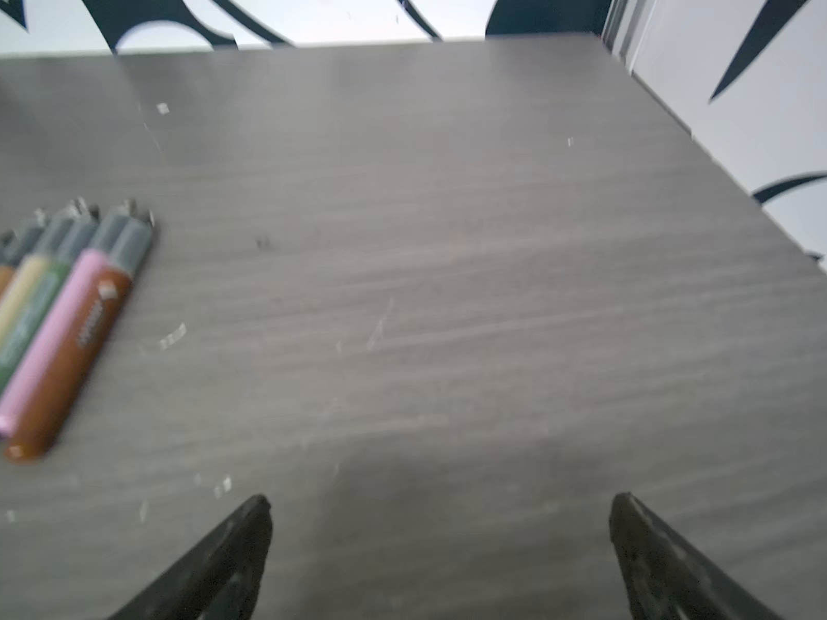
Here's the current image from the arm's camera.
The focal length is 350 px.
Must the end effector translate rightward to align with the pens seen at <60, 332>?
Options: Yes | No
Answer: No
